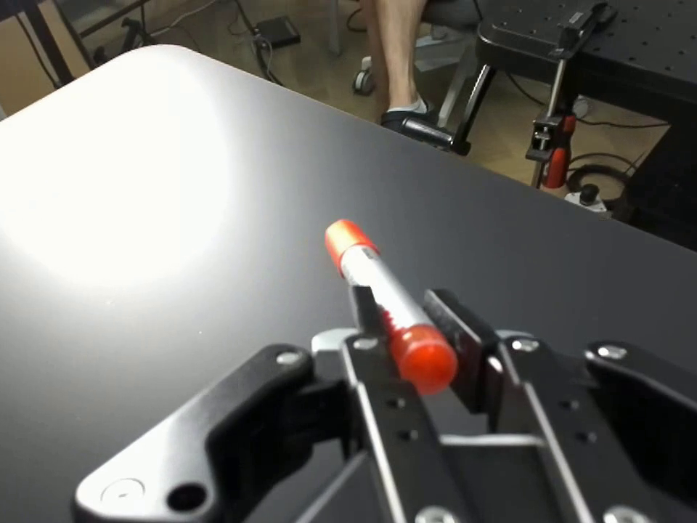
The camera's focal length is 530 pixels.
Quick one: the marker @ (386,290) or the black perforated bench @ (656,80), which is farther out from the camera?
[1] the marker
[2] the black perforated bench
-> [2] the black perforated bench
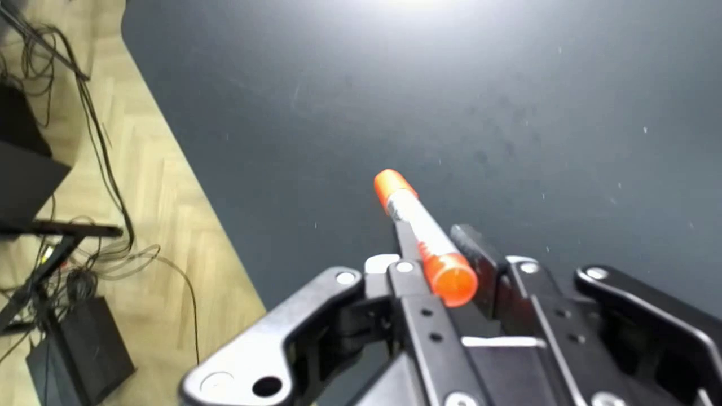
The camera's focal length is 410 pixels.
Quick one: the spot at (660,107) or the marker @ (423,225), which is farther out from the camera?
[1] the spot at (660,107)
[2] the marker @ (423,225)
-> [1] the spot at (660,107)
